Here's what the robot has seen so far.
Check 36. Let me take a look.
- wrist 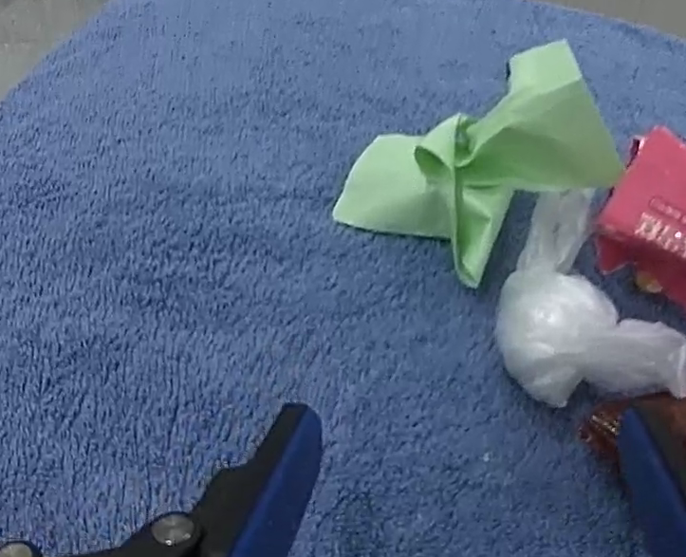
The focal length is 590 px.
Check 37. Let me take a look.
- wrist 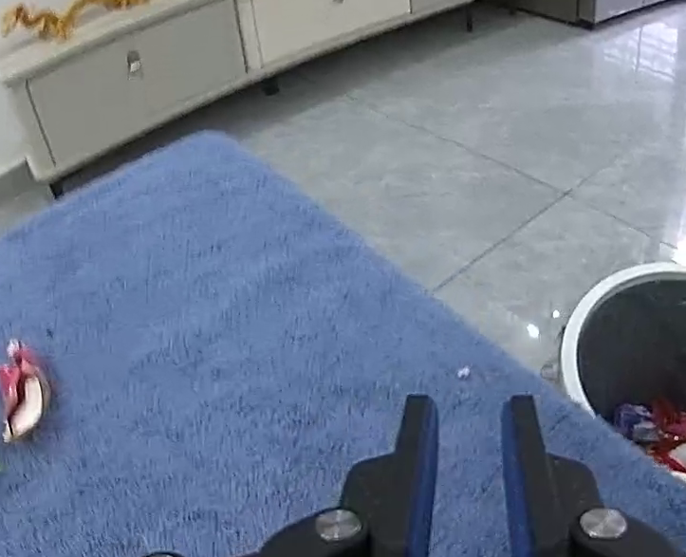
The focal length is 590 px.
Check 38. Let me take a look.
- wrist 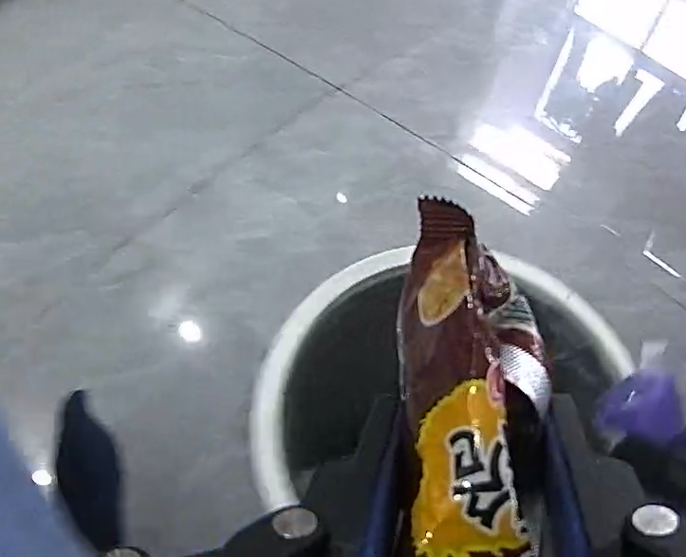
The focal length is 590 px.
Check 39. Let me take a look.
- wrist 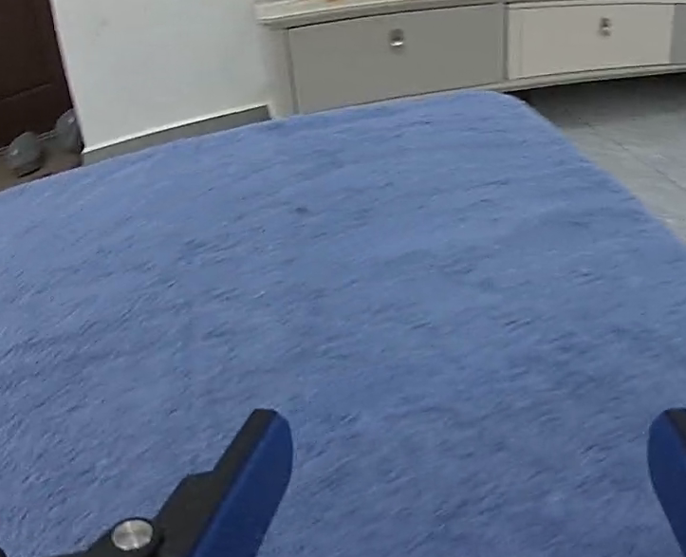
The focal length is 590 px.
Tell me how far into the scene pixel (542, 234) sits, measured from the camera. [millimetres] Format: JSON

{"value_mm": 320}

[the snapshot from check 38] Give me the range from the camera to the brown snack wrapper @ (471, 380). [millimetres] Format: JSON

{"value_mm": 99}

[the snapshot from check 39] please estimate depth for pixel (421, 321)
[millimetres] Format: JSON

{"value_mm": 279}

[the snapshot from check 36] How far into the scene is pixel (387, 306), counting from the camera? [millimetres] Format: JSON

{"value_mm": 191}

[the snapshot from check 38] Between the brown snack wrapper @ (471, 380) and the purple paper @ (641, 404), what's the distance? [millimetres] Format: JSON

{"value_mm": 125}

